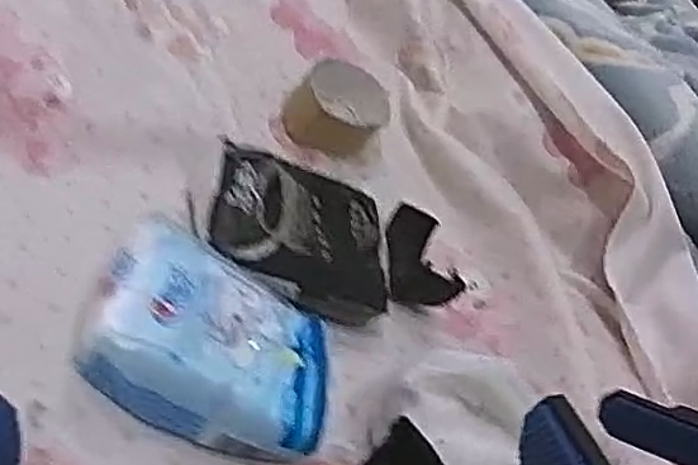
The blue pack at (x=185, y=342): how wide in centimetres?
7.3 centimetres.
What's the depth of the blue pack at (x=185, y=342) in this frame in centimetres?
20.7 centimetres.
